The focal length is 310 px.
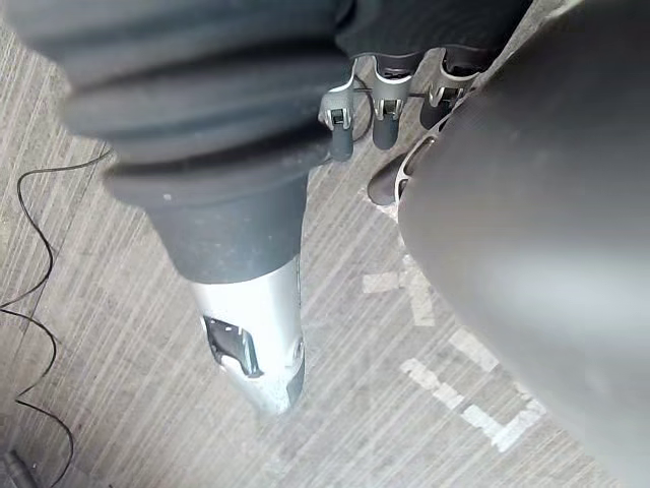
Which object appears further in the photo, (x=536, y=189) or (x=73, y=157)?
(x=73, y=157)

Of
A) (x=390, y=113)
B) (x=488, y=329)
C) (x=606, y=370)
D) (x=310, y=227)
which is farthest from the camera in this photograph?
(x=310, y=227)

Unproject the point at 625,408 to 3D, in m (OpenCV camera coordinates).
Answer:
(0.062, 0.031, 0.060)

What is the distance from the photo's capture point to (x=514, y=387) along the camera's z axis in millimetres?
721

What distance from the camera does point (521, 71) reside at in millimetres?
86

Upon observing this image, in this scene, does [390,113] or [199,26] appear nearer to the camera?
[199,26]

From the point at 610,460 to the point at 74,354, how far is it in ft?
3.654

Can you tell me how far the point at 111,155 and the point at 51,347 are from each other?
1.904 feet

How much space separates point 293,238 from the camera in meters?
0.052

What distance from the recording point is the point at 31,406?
908mm

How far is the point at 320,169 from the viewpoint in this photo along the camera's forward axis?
65.6 cm

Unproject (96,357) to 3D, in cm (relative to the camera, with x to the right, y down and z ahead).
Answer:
(-61.5, 28.3, 85.2)

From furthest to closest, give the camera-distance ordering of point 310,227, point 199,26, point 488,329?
point 310,227 > point 488,329 > point 199,26

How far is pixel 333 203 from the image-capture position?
26.34 inches

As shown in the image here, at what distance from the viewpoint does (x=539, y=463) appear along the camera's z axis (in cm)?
75.6

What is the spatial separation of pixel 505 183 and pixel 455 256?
0.025 m

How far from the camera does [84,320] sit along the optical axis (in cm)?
83.4

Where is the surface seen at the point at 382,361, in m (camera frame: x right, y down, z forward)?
(0.159, 0.258, 0.749)

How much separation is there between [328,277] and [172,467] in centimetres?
74.8

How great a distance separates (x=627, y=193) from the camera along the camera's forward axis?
56 millimetres

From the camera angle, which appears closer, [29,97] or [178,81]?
[178,81]

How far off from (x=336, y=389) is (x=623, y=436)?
2.564 feet

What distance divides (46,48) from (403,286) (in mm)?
710
